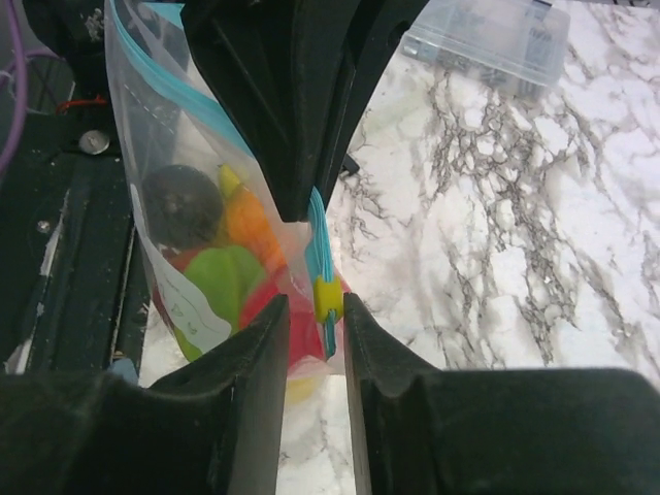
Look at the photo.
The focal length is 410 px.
Relative to the camera, is the surface at (x=39, y=128) nearer than the surface at (x=208, y=40)? Yes or no?
Answer:
no
Distance of the surface at (x=140, y=272) from the lens? Report lengths in cm.
Answer:
about 38.8 cm
What's the camera's distance to the surface at (x=594, y=114)? Report lengths in cm.
Answer:
about 53.0 cm
For this image, determine the depth of the surface at (x=71, y=285). Report lengths in cm.
Answer:
about 36.9 cm
